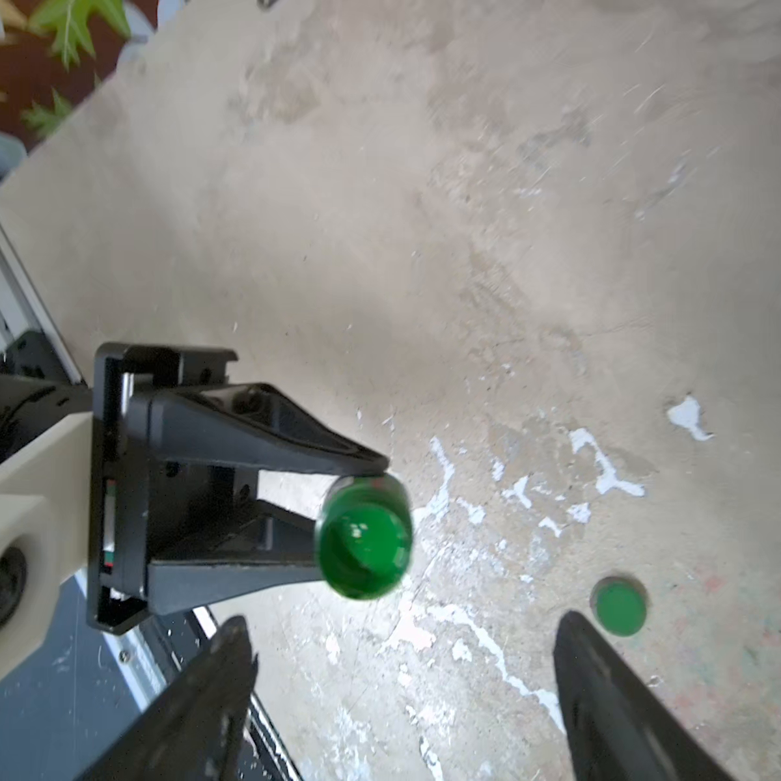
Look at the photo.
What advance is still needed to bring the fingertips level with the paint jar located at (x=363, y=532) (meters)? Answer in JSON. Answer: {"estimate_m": 0.042}
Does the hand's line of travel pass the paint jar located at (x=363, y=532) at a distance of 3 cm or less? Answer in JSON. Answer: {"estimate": true}
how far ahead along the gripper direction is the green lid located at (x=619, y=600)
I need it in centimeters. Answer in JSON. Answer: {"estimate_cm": 14.6}
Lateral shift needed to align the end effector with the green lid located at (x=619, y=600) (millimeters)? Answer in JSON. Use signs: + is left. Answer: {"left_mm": -146}
